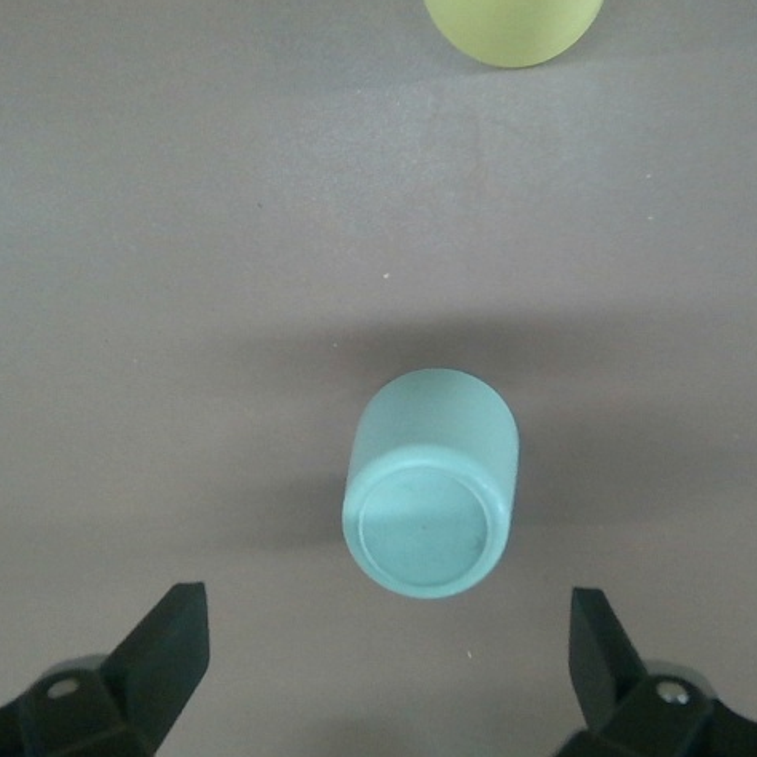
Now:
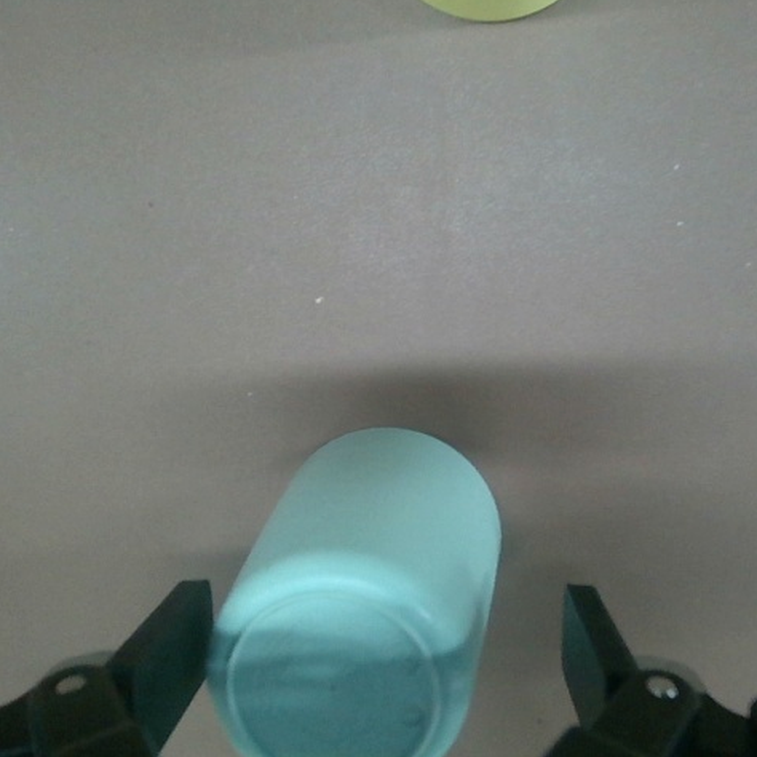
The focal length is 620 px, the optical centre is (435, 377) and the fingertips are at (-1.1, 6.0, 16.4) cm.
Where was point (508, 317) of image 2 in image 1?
[527, 285]
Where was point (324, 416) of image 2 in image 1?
[391, 360]
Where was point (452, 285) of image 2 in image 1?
[485, 263]
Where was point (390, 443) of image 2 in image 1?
[443, 379]
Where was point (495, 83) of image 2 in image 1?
[516, 114]
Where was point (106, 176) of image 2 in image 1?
[225, 184]
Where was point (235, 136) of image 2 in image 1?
[321, 154]
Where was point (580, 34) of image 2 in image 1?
[581, 77]
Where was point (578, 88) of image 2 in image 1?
[579, 118]
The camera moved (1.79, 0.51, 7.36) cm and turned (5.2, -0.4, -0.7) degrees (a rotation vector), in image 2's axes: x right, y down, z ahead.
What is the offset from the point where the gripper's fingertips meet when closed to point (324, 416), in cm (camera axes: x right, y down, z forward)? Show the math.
In image 1: (391, 360)
Lens distortion: small
Without the rotation = (391, 360) rotated by (-5.2, 0.4, 0.7) degrees = (395, 416)
Shift in x = 395 - 324 = 71 px
Pixels from centre = 395 - 435 = -40 px
Depth = (focal length * move right - pixels from centre * move ahead) / shift = (620 * 1.79 - (-40) * 7.36) / 71 = (1109.8 - (-294.4)) / 71 = 1404.2 / 71 = 19.8 cm
Right of the camera = (x - centre x) * depth / focal length = (324 - 435) * 19.8 / 620 = -3.5 cm
Down from the camera = (y - centre y) * depth / focal length = (416 - 377) * 19.8 / 620 = 1.2 cm
Offset = (right, down, depth) - fingertips = (-3.5, 1.2, 19.8) - (-1.1, 6.0, 16.4) = (-2.4, -4.8, 3.4) cm
If I closed now, would that point be between the fingertips? no
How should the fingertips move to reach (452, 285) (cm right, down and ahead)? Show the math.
In image 1: (485, 263)
Lens distortion: small
Without the rotation = (485, 263) rotated by (-5.2, 0.4, 0.7) degrees = (490, 321)
Shift in x = 490 - 452 = 38 px
Pixels from centre = 490 - 435 = 55 px
Depth = (focal length * move right - pixels from centre * move ahead) / shift = (620 * 1.79 - 55 * 7.36) / 38 = (1109.8 - 404.8) / 38 = 705 / 38 = 18.6 cm
Right of the camera = (x - centre x) * depth / focal length = (452 - 435) * 18.6 / 620 = 0.5 cm
Down from the camera = (y - centre y) * depth / focal length = (285 - 377) * 18.6 / 620 = -2.8 cm
Offset = (right, down, depth) - fingertips = (0.5, -2.8, 18.6) - (-1.1, 6.0, 16.4) = (1.6, -8.8, 2.2) cm
If I closed now, would that point be between the fingertips? no
